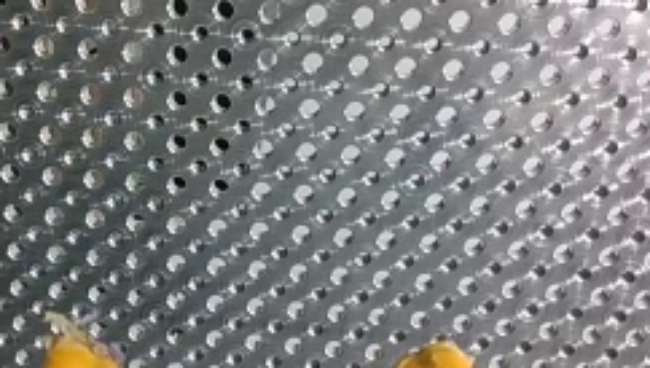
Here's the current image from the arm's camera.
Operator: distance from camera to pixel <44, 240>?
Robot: 37.3 cm
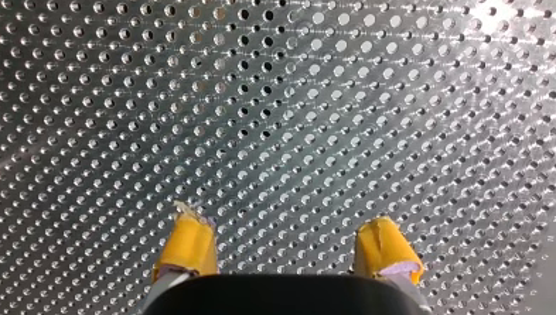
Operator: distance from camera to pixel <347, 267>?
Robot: 40.5 cm
